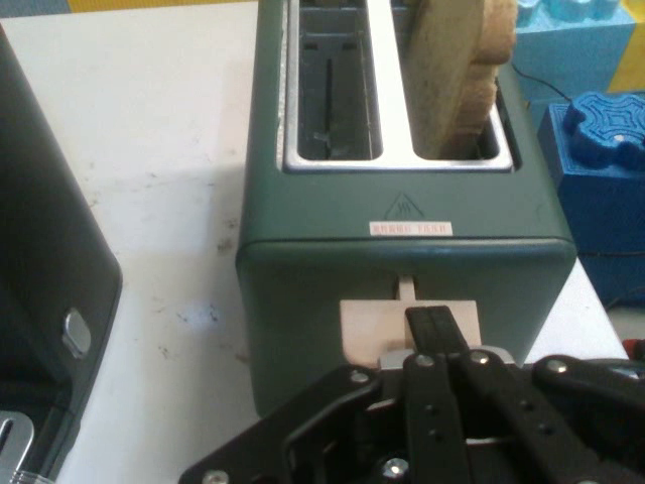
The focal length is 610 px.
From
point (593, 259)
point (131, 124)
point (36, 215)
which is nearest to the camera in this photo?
point (36, 215)

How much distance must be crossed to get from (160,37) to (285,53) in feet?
1.05

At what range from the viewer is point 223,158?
46.7 cm

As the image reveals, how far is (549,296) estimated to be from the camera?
239 millimetres

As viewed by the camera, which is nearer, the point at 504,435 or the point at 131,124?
the point at 504,435

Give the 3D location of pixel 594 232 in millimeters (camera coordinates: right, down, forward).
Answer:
(396, -12, 899)

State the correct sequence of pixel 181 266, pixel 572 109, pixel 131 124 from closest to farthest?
pixel 181 266
pixel 131 124
pixel 572 109

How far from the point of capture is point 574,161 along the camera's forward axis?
0.84 metres

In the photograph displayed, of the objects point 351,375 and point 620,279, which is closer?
point 351,375

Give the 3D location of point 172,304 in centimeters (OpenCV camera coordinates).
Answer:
(-9.4, 3.9, 38.2)

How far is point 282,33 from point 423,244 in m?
0.14

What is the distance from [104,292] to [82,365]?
0.152ft

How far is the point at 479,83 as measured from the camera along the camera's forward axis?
0.839ft

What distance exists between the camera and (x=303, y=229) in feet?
0.73

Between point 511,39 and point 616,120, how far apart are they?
2.217 feet

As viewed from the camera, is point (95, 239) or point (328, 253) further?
point (95, 239)

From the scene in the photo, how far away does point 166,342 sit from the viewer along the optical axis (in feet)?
1.20

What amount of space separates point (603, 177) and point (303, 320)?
70.0cm

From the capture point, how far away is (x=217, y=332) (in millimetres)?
370

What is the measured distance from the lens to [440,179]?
239 mm

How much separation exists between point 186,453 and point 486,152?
0.706 feet

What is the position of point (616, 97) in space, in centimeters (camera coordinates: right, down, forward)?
(41.2, -20.2, 86.6)

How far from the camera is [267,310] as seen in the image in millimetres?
241
